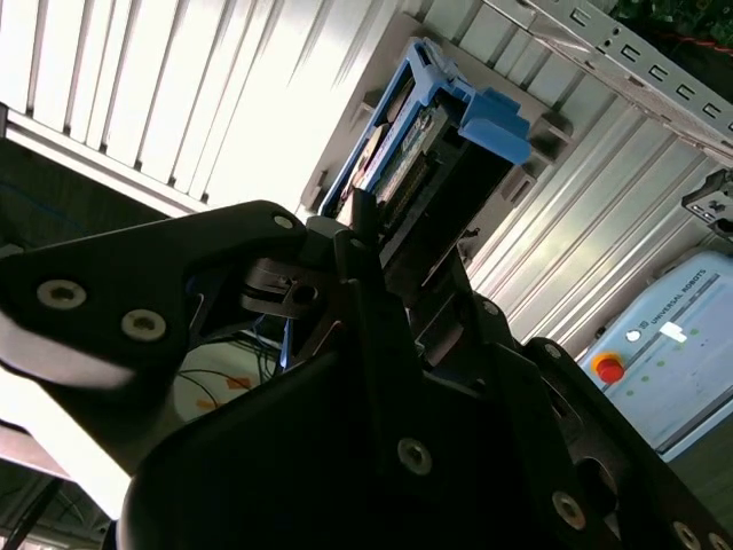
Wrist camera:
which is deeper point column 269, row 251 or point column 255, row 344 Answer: point column 255, row 344
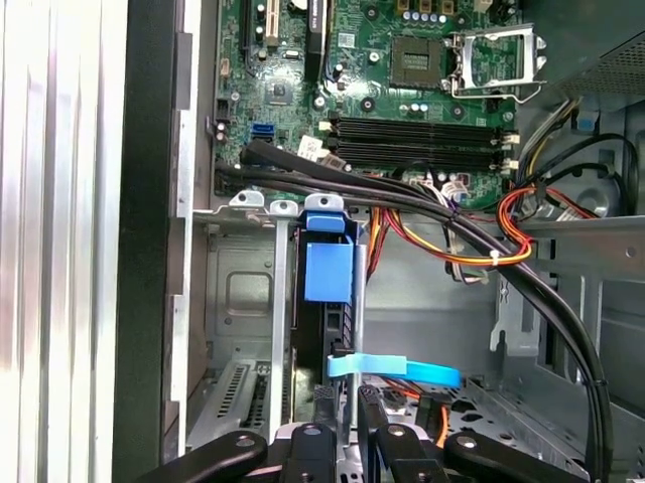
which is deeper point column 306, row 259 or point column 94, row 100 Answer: point column 94, row 100
